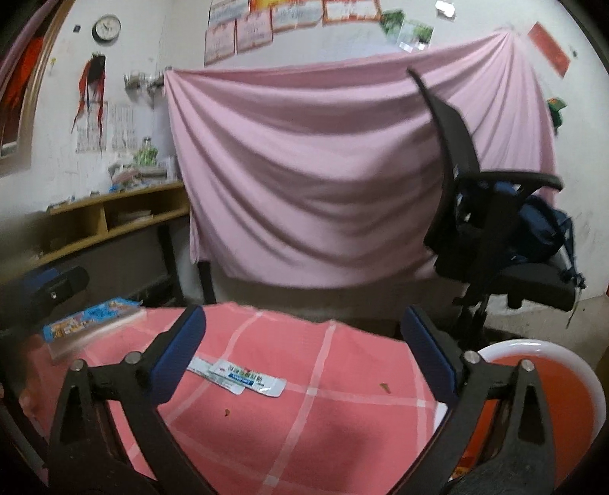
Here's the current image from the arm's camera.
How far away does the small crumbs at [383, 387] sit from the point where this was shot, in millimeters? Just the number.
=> 178
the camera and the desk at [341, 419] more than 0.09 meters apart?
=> yes
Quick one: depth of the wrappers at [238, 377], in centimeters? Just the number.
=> 19.8
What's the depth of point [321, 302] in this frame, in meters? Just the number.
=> 1.070
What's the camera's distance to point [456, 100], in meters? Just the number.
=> 0.648
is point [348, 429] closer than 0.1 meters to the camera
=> no
